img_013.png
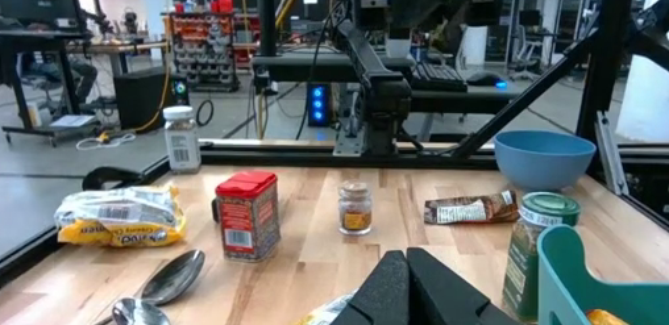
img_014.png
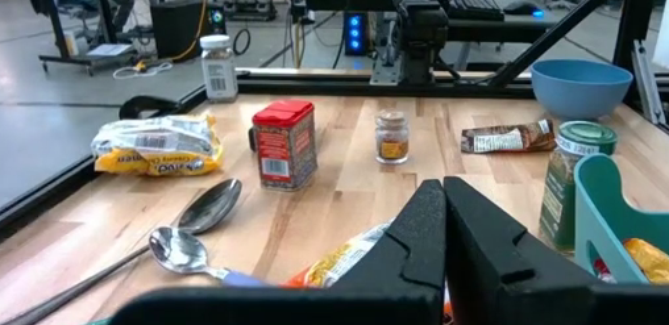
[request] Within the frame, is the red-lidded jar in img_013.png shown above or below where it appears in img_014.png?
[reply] below
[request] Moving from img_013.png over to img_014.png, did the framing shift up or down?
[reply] down
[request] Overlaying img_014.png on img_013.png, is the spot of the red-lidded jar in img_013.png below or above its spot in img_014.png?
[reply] below
